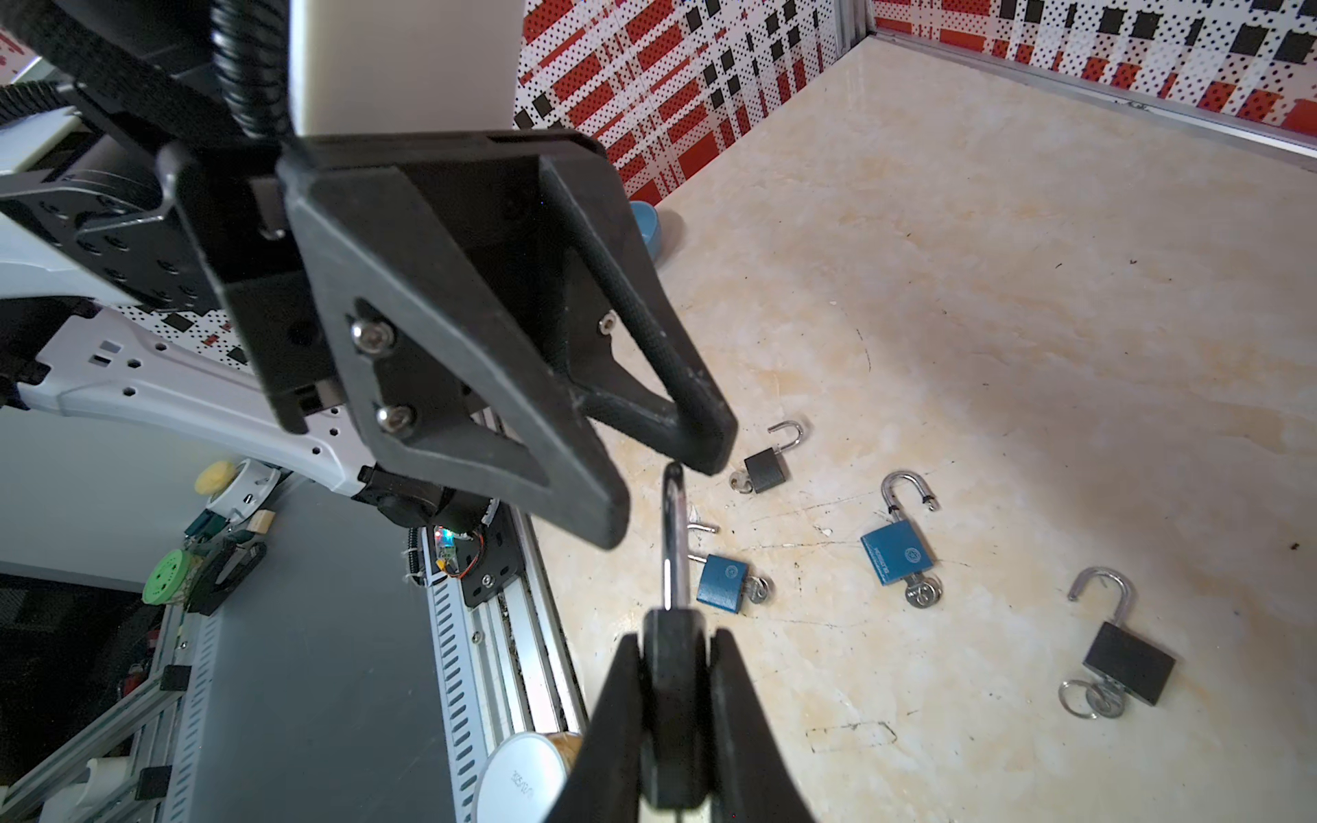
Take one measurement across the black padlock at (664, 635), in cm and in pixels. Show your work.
Physical size ≈ 1.1 cm
Edges: (643, 635), (705, 635)
Size in pixels = 705 − 643 = 62 px
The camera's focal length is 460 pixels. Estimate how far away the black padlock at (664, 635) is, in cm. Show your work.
Depth = focal length × physical size / size in pixels = 460 × 1.1 / 62 = 8.2 cm
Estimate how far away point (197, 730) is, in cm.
54.6
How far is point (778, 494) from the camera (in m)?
0.41
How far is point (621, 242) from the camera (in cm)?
10.9
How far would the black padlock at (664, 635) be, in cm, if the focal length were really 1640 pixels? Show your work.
Depth = focal length × physical size / size in pixels = 1640 × 1.1 / 62 = 29.1 cm
